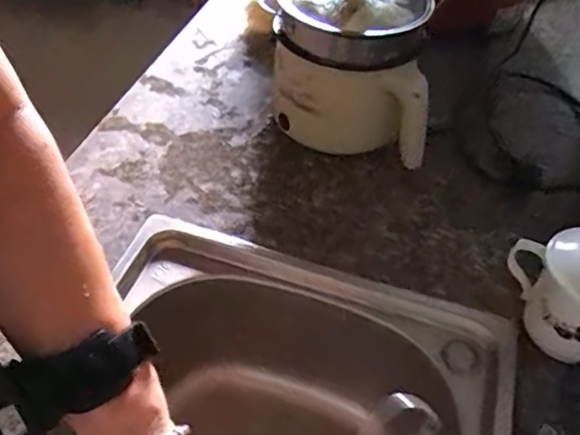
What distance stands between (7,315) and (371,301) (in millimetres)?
349

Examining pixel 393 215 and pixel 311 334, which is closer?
pixel 311 334

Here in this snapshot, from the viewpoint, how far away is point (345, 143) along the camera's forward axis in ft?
2.205

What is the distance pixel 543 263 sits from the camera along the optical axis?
1.731 ft

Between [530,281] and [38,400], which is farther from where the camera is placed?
[530,281]

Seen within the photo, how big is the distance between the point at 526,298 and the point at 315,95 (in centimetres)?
29.5

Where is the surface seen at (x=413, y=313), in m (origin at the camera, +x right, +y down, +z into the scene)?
(0.117, 0.091, 0.571)

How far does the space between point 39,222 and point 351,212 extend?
40.7 cm

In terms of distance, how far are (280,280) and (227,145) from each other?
8.42 inches

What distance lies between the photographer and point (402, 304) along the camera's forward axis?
0.575 m

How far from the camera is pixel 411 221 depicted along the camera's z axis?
0.667 metres

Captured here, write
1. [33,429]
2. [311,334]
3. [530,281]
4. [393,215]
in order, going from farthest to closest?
[393,215] → [311,334] → [530,281] → [33,429]

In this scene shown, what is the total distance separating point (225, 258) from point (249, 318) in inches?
3.07

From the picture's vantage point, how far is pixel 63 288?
0.317 meters

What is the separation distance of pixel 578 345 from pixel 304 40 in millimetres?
386

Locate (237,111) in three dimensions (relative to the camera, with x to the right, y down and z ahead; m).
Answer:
(-0.069, -0.140, 0.780)

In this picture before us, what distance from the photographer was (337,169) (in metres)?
0.699

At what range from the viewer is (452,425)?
0.538 meters

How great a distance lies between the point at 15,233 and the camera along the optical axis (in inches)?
12.06

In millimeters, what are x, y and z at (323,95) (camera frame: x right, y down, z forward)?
(36, -132, 638)

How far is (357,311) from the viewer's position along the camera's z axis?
1.907 feet

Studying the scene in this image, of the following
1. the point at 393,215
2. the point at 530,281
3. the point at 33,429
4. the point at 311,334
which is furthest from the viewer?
the point at 393,215
